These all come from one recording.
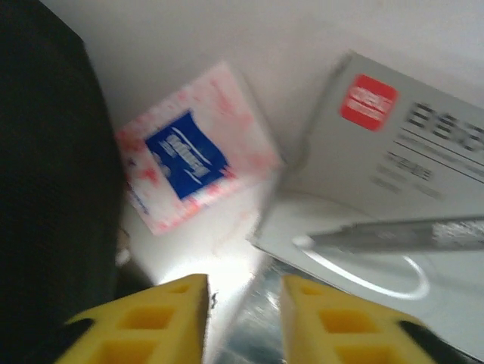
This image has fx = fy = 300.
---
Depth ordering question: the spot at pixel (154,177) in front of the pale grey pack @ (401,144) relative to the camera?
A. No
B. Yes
A
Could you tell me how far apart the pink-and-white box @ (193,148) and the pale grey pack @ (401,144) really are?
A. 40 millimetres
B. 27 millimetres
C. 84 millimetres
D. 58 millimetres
C
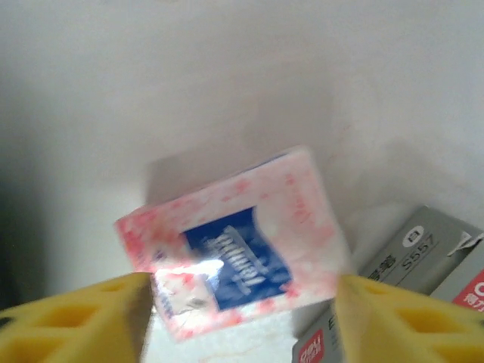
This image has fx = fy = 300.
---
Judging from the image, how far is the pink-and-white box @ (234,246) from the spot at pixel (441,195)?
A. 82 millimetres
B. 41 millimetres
A
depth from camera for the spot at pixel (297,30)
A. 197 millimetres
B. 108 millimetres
B
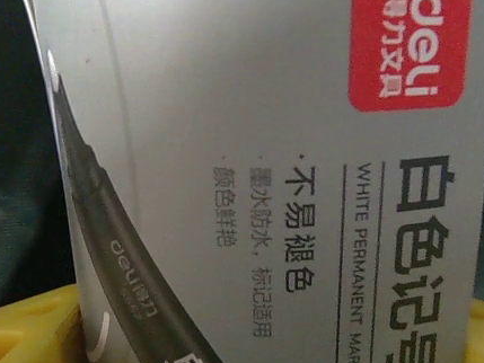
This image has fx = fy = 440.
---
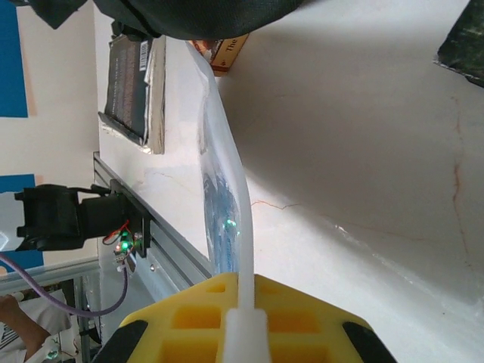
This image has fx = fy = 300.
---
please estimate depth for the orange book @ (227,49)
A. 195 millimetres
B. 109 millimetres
A
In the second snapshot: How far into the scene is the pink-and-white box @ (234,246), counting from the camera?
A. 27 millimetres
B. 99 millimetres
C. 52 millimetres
B
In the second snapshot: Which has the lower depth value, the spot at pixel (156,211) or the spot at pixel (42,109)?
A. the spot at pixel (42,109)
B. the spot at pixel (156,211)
B
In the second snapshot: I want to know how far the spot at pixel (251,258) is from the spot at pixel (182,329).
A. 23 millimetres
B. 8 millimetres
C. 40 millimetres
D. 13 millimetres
C
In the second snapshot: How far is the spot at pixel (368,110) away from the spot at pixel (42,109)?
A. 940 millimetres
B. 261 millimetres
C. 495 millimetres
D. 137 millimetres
D
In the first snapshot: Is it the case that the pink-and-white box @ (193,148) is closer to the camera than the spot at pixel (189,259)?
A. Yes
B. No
A
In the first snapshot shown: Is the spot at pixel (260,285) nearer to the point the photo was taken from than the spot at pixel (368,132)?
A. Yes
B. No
B
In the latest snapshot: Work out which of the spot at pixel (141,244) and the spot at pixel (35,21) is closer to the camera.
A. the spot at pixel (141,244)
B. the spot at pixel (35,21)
A
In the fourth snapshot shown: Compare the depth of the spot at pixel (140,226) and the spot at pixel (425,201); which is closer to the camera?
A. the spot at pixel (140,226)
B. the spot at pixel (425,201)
B
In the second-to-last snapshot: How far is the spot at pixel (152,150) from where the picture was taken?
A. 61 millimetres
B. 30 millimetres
A
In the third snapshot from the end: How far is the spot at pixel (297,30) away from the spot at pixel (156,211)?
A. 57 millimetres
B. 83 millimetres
B
